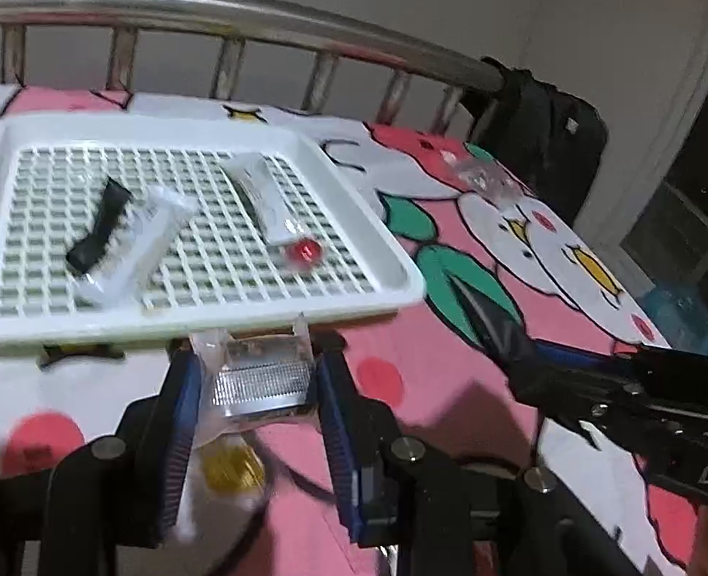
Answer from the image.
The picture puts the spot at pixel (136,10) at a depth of 15 inches.
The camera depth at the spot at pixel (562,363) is 6 inches.
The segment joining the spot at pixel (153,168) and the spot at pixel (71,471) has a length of 13 inches.
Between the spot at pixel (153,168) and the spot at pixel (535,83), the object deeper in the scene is the spot at pixel (535,83).
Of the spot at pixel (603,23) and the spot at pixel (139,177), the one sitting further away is the spot at pixel (603,23).
